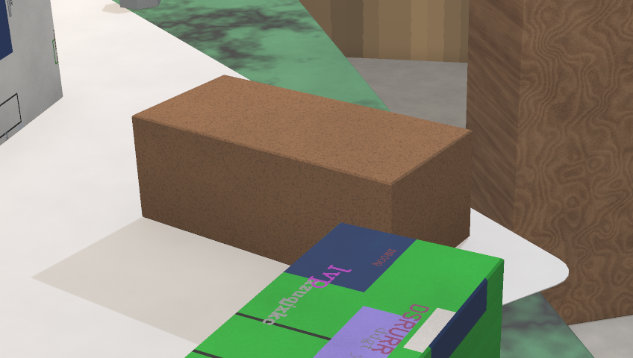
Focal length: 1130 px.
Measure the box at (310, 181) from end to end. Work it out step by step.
Real size ~ 17.1 cm
Edge pixels: (134, 142), (470, 217)
Size in the image = sqrt((470 - 134)**2 + (217 - 142)**2) = 344 px
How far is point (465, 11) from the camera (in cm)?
329.0
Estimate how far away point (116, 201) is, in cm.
60.5
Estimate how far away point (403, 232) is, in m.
0.498
